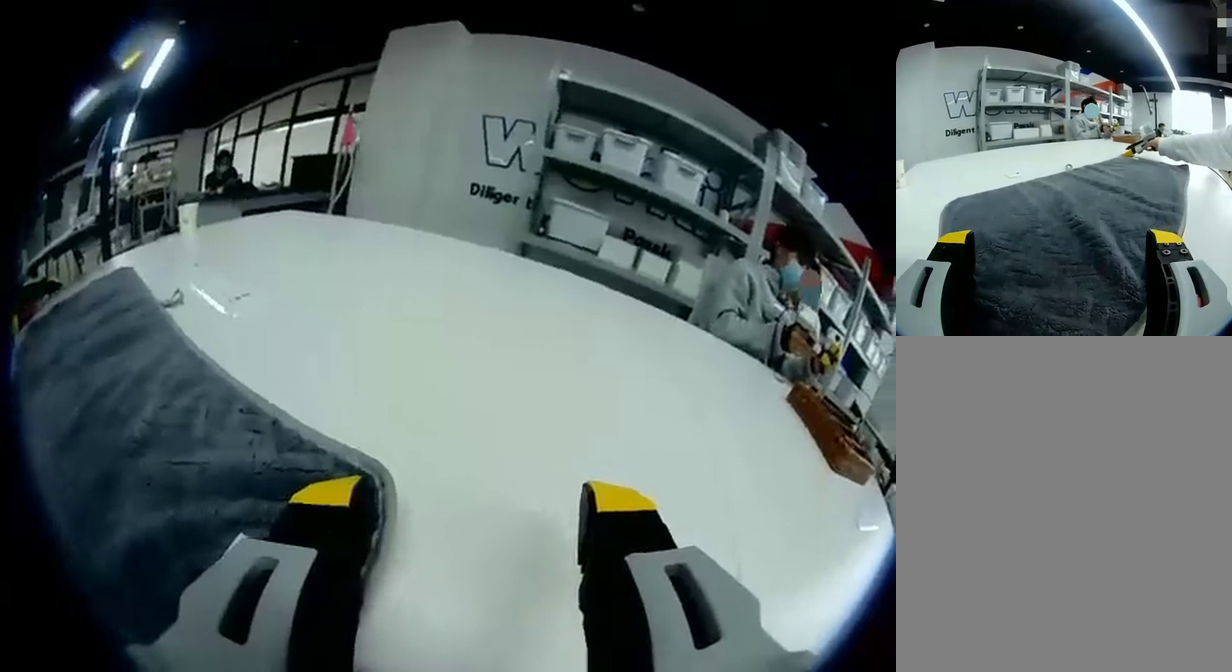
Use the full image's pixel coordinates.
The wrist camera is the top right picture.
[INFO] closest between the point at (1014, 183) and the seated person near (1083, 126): The point at (1014, 183).
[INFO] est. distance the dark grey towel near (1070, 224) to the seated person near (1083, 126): 169 cm.
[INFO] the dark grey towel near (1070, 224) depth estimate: 19 cm.
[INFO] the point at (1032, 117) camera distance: 282 cm.
